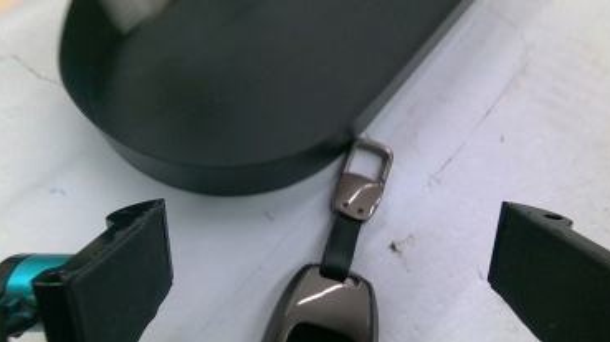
If a printer prints this photo starting from its bottom edge, which of the glossy dark metal key fob or the metal clip gets printed first?
The glossy dark metal key fob
If paint floods the photo upward from the bottom, does the metal clip stay clear of it longer than the glossy dark metal key fob?
Yes
